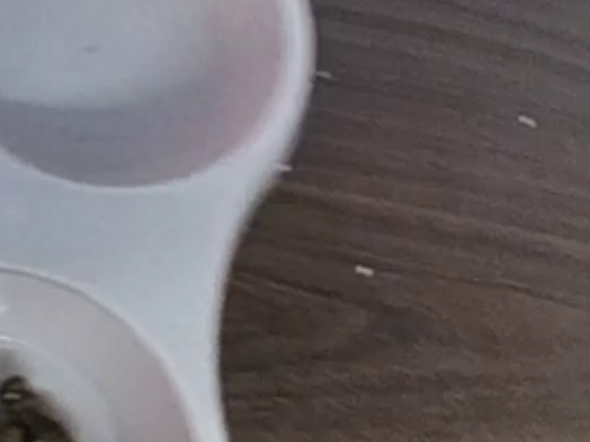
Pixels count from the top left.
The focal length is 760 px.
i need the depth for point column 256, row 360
About 27.5 centimeters.

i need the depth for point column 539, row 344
About 32.9 centimeters.

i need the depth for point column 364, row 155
About 31.5 centimeters.

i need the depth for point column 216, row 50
About 28.2 centimeters.

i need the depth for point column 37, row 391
About 23.5 centimeters.

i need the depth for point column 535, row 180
About 35.1 centimeters.

